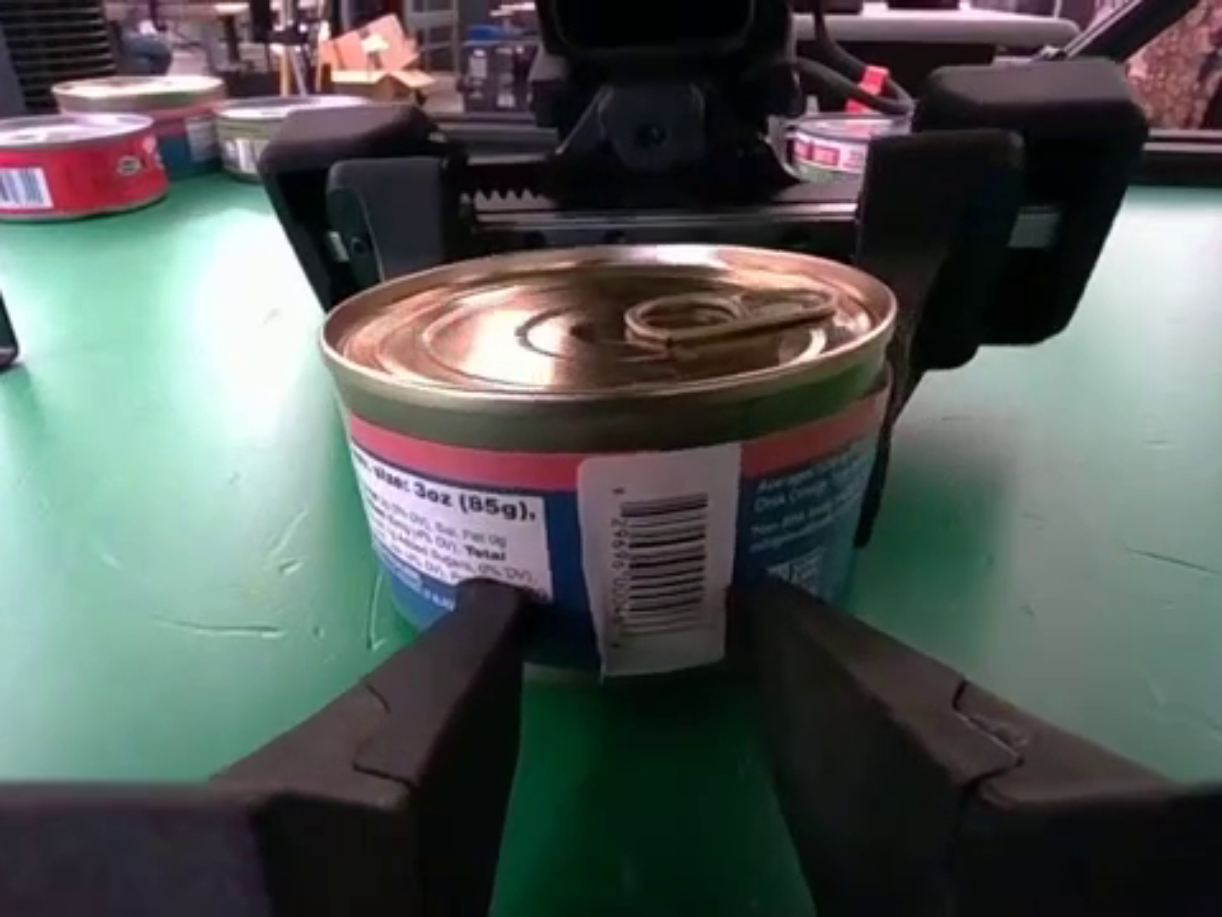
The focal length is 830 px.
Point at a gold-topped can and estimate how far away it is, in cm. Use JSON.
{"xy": [614, 398], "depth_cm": 9.2}
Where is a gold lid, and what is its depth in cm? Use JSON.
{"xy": [602, 322], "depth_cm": 12.8}
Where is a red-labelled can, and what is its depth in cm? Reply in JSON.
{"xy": [54, 166], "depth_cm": 40.8}
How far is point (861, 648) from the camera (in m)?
0.082
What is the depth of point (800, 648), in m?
0.086
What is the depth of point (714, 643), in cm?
11.0
